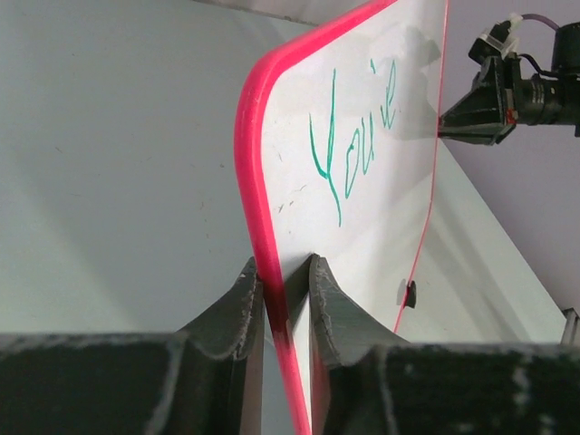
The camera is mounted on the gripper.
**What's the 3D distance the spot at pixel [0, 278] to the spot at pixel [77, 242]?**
5.0 centimetres

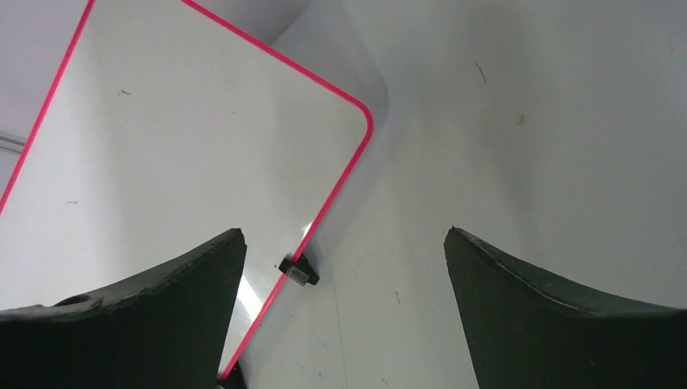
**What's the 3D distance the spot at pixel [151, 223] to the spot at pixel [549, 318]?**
36.8 centimetres

